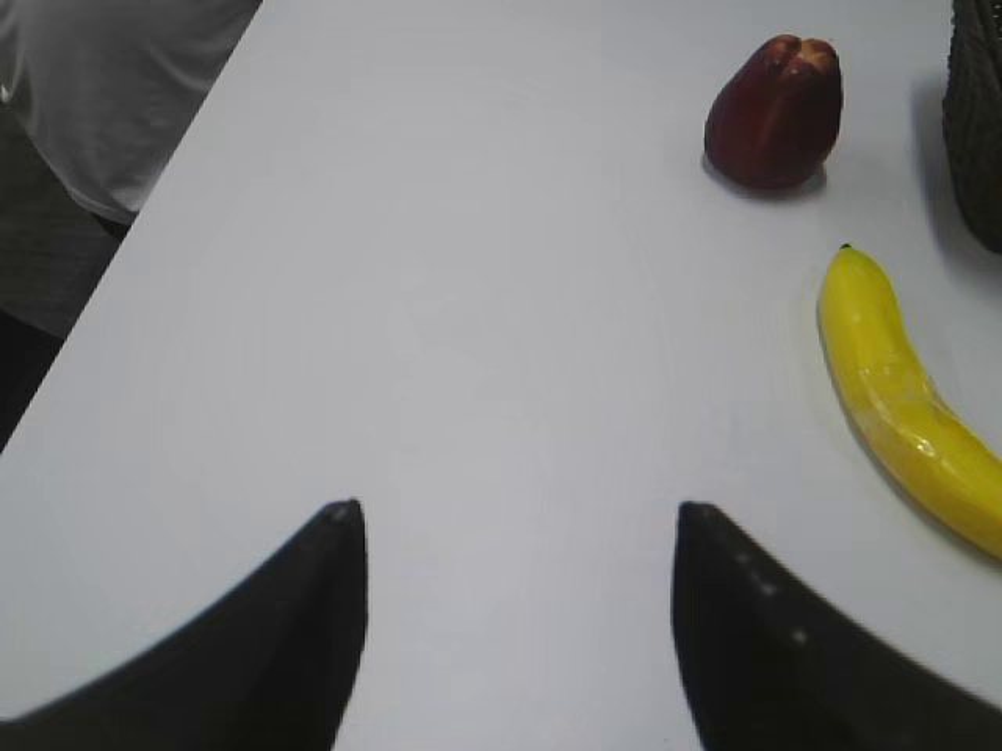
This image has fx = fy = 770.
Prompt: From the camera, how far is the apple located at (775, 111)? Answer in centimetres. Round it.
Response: 39

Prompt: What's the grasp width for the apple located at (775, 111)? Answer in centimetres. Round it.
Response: 6

